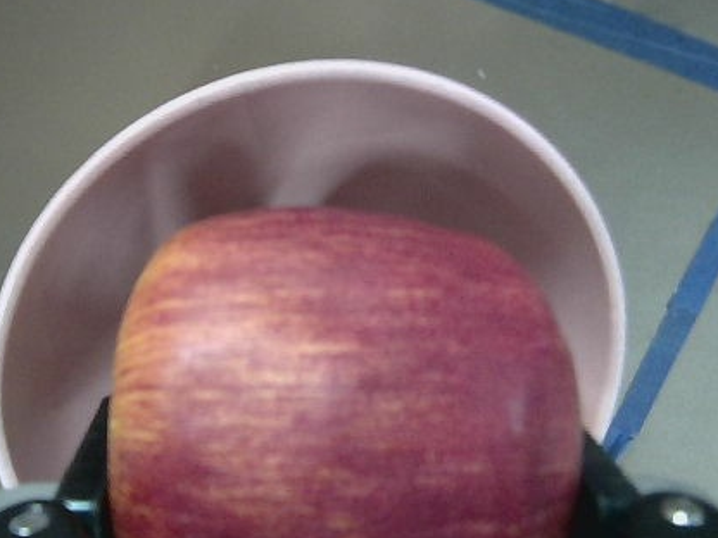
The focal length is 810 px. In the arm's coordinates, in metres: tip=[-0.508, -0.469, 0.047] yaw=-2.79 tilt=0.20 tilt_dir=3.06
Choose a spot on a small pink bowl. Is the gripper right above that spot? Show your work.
Small pink bowl: pixel (220, 157)
Spot straight below the gripper: (325, 434)
Error right in the picture ≈ -0.017 m
Error up in the picture ≈ 0.052 m
Picture right, in the arm's axes = (cos(yaw), sin(yaw)) = (cos(-2.79), sin(-2.79)) = (-0.939, -0.344)
Picture up, in the arm's axes = (-sin(yaw), cos(yaw)) = (0.344, -0.939)
Move = error right × picture right + error up × picture up = -0.017 × (-0.939, -0.344) + 0.052 × (0.344, -0.939) = (0.034, -0.043) m
Goal = tip + move = (-0.508, -0.469) + (0.034, -0.043) = (-0.474, -0.512) m
Distance to move = √(0.034² + (-0.043)²) = 0.055 m
Lined up (within 0.02 m)? 0.055 ≥ 0.02, so no
